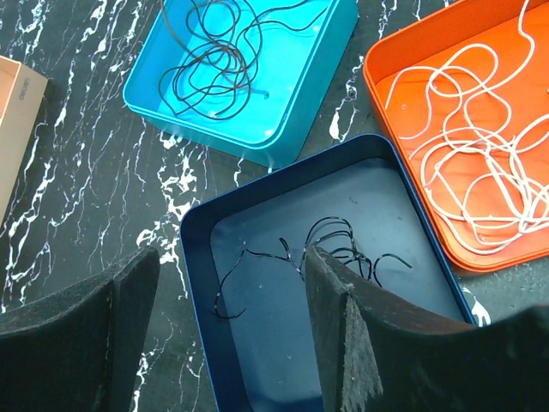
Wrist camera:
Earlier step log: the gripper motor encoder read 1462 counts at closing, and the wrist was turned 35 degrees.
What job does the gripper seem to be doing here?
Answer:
It seems to be sorting cables or wires into separate trays.
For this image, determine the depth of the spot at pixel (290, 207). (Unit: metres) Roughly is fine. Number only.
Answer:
0.34
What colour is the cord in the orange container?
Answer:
The cord in the orange container is white.
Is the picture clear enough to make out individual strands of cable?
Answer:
Yes, the individual strands can be made out clearly.
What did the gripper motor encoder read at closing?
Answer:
1462 counts
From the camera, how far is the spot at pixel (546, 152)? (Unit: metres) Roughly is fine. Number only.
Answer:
0.28
